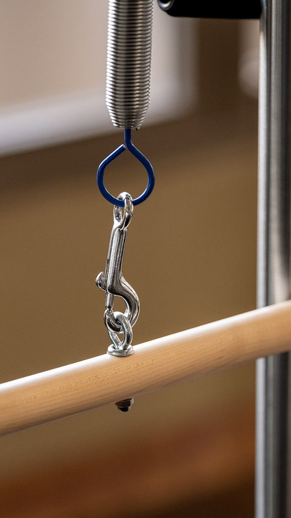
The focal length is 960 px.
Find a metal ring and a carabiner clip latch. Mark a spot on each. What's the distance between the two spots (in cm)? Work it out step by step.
Metal ring: pixel (112, 158), depth ≈ 59.1 cm
Carabiner clip latch: pixel (114, 270), depth ≈ 58.8 cm
Difference across the image ≈ 6.8 cm
Depth difference = 59.1 − 58.8 = 0.3 cm
Straight-line distance = √(difference across the image² + depth difference²) = √(6.8² + 0.3²) = 6.8 cm
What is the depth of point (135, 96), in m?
0.564
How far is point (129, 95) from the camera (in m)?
0.564
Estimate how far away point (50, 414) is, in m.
0.540
